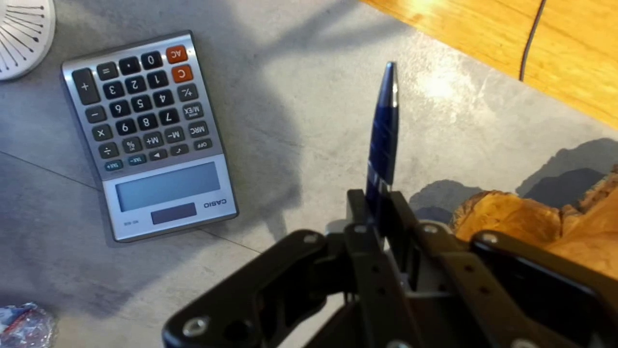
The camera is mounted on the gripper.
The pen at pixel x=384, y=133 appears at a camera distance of 15.2 centimeters.
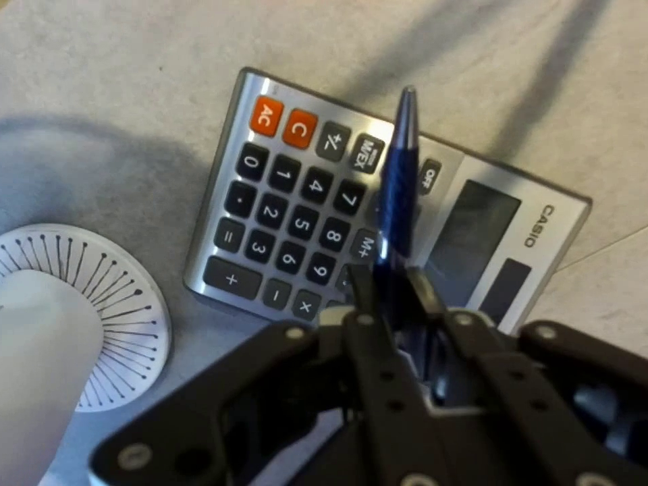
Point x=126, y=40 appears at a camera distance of 19.5 centimeters.
